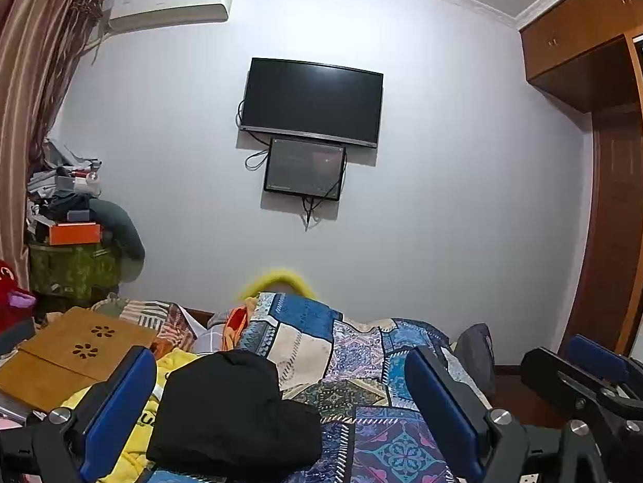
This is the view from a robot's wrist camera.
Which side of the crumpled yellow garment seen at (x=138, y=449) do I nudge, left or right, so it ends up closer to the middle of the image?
left

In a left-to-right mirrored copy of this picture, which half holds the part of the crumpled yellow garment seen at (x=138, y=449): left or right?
right

